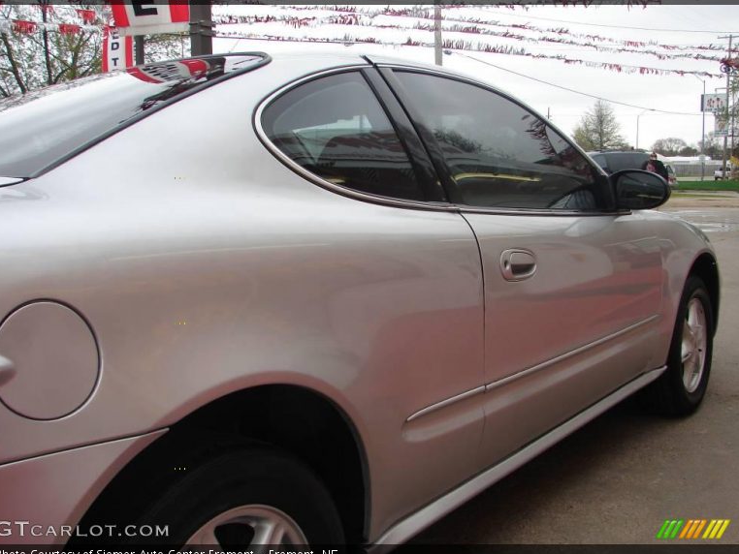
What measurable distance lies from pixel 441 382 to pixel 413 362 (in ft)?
0.48

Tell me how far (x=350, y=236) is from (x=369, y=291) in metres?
0.14

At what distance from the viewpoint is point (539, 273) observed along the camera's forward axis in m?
2.22

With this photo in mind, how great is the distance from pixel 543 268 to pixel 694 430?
1.76 metres

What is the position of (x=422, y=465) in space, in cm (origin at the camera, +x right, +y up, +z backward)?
(14, -51, -183)

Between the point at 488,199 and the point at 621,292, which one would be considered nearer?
the point at 488,199

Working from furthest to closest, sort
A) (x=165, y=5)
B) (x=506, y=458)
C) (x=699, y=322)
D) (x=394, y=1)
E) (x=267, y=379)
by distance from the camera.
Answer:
(x=394, y=1) > (x=165, y=5) > (x=699, y=322) > (x=506, y=458) > (x=267, y=379)

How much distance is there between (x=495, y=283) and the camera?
203 centimetres

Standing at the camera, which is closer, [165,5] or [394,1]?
[165,5]

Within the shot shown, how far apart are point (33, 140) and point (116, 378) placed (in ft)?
2.43

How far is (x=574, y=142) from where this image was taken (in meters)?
2.91

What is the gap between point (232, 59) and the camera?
203 cm

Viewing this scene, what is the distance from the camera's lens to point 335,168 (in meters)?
1.82

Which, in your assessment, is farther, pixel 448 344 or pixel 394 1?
pixel 394 1

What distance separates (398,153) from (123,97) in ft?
2.54

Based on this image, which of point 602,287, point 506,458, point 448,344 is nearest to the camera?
point 448,344

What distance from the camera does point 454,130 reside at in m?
2.28

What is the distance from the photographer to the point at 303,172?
1.72m

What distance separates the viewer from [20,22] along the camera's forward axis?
28.7ft

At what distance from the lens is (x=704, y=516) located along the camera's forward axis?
254 cm

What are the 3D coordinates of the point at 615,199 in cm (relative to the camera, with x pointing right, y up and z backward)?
(104, 33, -288)

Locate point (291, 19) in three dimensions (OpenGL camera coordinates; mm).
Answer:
(-1075, 3548, -9343)

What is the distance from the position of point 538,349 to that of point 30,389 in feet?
5.26
